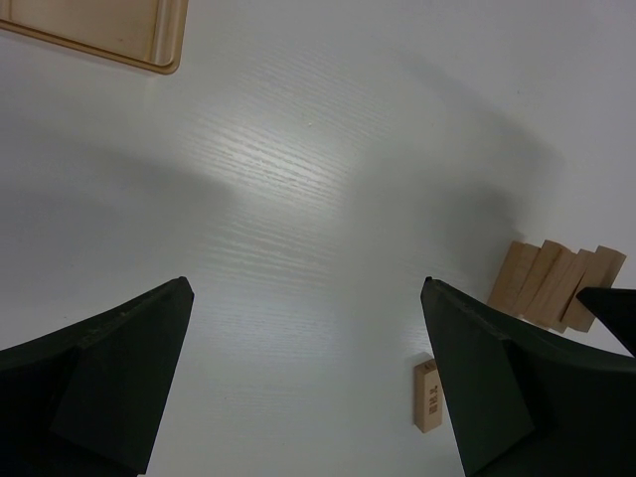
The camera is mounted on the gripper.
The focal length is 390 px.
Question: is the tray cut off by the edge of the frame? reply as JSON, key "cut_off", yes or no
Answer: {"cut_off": "yes"}

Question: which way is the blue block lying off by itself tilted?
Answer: The block lying off by itself is tan, not blue.

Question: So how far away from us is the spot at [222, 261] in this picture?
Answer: 261 millimeters.

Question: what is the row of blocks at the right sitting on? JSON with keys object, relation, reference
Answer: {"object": "row of blocks", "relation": "on", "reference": "white table"}

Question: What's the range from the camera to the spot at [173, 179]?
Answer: 233 millimeters.

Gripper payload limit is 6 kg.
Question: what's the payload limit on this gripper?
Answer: The gripper's payload limit is 6 kg.

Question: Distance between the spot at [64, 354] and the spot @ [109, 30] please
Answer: 189 millimeters.

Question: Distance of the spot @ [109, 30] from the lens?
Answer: 200 millimeters.

